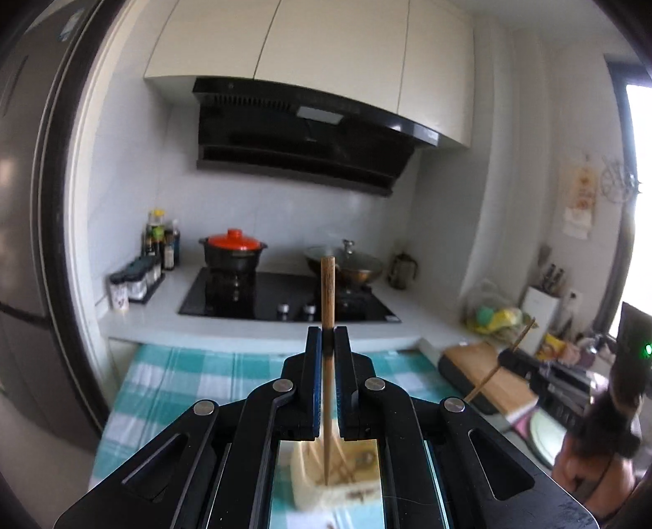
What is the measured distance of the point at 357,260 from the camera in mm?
963

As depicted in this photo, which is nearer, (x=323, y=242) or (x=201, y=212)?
(x=201, y=212)

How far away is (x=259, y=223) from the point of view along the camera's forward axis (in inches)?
44.95

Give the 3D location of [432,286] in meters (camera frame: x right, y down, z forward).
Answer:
(0.490, 0.101, 1.109)

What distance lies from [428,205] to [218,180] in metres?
1.001

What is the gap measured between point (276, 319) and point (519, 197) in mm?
1074

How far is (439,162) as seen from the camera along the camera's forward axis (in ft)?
3.592

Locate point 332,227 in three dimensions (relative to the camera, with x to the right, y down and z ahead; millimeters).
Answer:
(32, -183, 1240)

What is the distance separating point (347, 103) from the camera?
28.84 inches

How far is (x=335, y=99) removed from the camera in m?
0.718

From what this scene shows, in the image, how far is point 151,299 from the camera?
27.61 inches

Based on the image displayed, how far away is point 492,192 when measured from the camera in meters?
0.841

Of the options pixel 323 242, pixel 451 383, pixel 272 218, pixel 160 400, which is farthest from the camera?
pixel 323 242

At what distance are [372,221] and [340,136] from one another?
0.492m

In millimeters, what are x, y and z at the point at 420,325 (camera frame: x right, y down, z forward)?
(358, 228, 902)

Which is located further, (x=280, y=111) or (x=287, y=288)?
(x=287, y=288)

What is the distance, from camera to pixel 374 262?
3.285 feet

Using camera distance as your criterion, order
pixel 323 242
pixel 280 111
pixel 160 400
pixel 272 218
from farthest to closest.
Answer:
pixel 323 242 → pixel 272 218 → pixel 280 111 → pixel 160 400

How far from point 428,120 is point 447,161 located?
297mm

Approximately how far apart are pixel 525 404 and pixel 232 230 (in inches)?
42.26

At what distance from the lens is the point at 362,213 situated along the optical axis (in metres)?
1.260

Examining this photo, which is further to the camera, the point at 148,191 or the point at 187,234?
the point at 187,234

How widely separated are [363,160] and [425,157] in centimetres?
42.3
